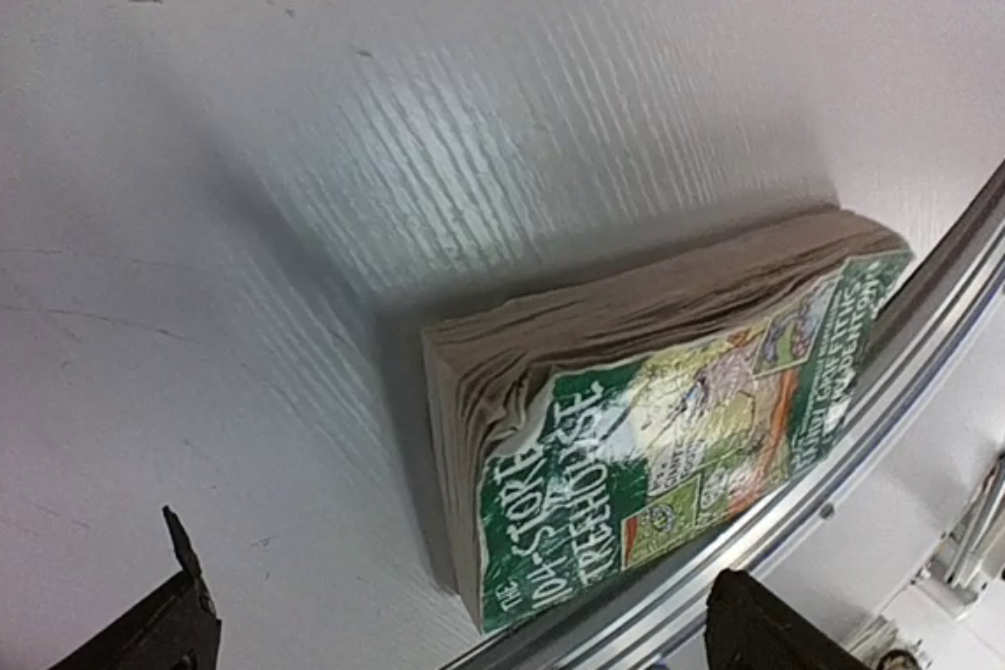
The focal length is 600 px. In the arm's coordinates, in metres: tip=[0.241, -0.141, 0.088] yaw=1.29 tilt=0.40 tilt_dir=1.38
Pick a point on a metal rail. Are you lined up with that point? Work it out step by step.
Metal rail: pixel (633, 621)
Spot straight below the gripper: (346, 378)
Gap right in the picture ≈ 0.126 m
Gap up in the picture ≈ -0.174 m
Picture right, in the arm's axes = (cos(yaw), sin(yaw)) = (cos(1.29), sin(1.29)) = (0.277, 0.961)
Picture up, in the arm's axes = (-sin(yaw), cos(yaw)) = (-0.961, 0.277)
Move = gap right · picture right + gap up · picture up = 0.126 · (0.277, 0.961) + (-0.174) · (-0.961, 0.277) = (0.202, 0.073) m
New position = tip + move = (0.241, -0.141) + (0.202, 0.073) = (0.443, -0.068) m
Length of the move = √(0.202² + 0.073²) = 0.215 m
Lined up (within 0.02 m)? 0.215 ≥ 0.02, so no
